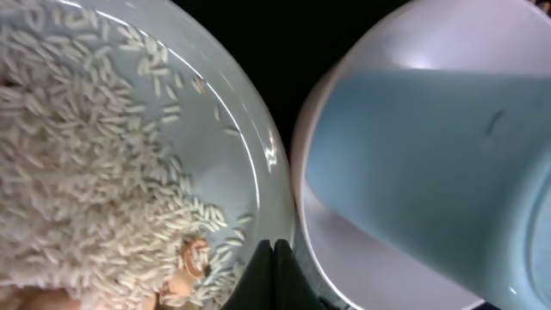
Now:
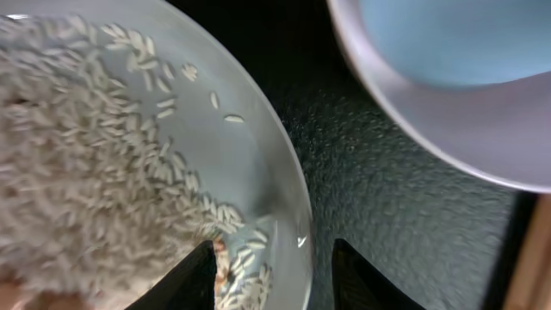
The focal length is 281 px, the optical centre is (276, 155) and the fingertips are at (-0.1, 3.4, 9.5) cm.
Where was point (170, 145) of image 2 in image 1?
[169, 148]
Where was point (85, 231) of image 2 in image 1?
[75, 226]
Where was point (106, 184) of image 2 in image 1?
[101, 180]
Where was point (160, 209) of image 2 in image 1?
[153, 208]
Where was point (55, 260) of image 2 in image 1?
[41, 255]
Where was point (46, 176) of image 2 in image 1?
[38, 167]
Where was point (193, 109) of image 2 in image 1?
[196, 118]
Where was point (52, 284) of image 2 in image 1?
[36, 279]
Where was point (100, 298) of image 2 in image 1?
[88, 293]
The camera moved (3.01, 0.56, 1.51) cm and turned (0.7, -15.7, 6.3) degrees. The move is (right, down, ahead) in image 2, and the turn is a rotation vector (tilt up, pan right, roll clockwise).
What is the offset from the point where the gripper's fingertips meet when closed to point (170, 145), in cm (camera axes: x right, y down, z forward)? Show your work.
In image 1: (169, 148)
Lens distortion: small
Corrected for the turn = (169, 148) rotated by (-0.7, 15.7, -6.3) degrees = (251, 159)
Parallax in x = 251 - 170 = 81 px
Pixels from centre = 251 - 276 = -25 px
Depth = (focal length * move right - pixels from centre * move ahead) / parallax = (281 * 3.01 - (-25) * 1.51) / 81 = (845.81 - (-37.75)) / 81 = 883.56 / 81 = 10.9 cm
Right of the camera = (x - centre x) * depth / focal length = (170 - 276) * 10.9 / 281 = -4.1 cm
Down from the camera = (y - centre y) * depth / focal length = (145 - 155) * 10.9 / 281 = -0.4 cm
From the fingertips = (right, down, depth) - fingertips = (-4.1, -0.4, 10.9) - (-0.1, 3.4, 9.5) = (-4.0, -3.8, 1.4) cm
Between the fingers? no
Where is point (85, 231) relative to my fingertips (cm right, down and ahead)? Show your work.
In image 1: (75, 226)
Lens distortion: small
Corrected for the turn = (75, 226) rotated by (-0.7, 15.7, -6.3) degrees = (181, 235)
Parallax in x = 181 - 85 = 96 px
Pixels from centre = 181 - 276 = -95 px
Depth = (focal length * move right - pixels from centre * move ahead) / parallax = (281 * 3.01 - (-95) * 1.51) / 96 = (845.81 - (-143.45)) / 96 = 989.26 / 96 = 10.3 cm
Right of the camera = (x - centre x) * depth / focal length = (85 - 276) * 10.3 / 281 = -7.0 cm
Down from the camera = (y - centre y) * depth / focal length = (231 - 155) * 10.3 / 281 = 2.8 cm
From the fingertips = (right, down, depth) - fingertips = (-7.0, 2.8, 10.3) - (-0.1, 3.4, 9.5) = (-6.9, -0.6, 0.8) cm
Between the fingers? no
